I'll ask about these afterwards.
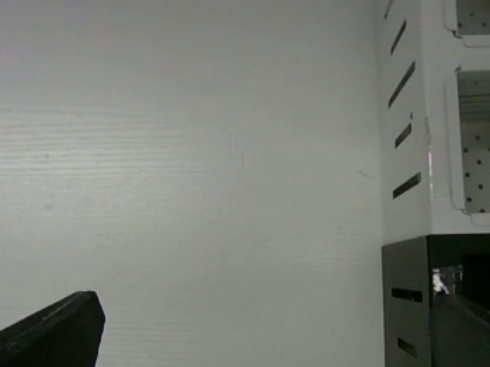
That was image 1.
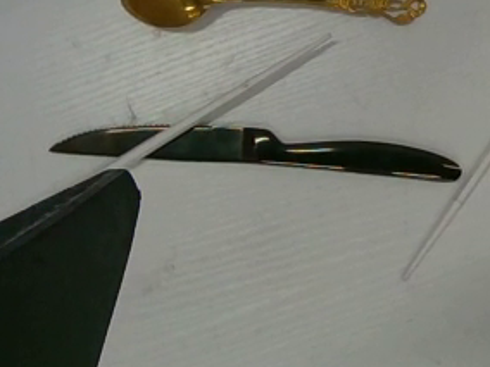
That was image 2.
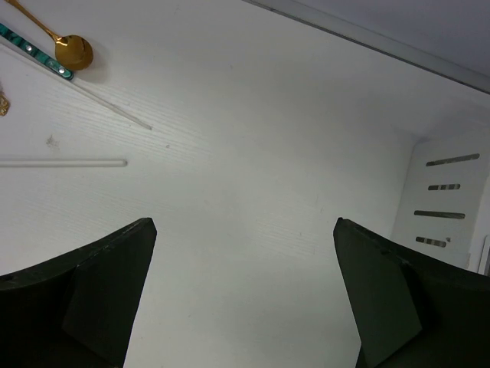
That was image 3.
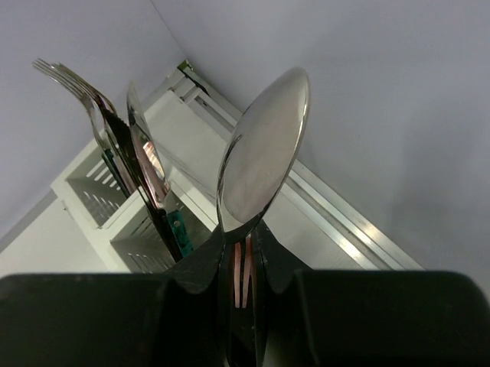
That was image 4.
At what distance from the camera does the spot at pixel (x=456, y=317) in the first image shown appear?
4.8 inches.
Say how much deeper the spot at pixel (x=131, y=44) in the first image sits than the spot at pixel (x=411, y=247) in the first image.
5.0 inches.
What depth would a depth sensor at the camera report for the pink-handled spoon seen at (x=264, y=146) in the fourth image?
4.3 inches.
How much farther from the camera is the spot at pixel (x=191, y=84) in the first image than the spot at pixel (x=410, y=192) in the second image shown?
3.0 inches.
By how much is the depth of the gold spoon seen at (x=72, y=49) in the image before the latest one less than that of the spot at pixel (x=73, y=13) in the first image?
3.3 inches.
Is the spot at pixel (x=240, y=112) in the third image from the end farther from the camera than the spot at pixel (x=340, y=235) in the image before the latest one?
Yes.
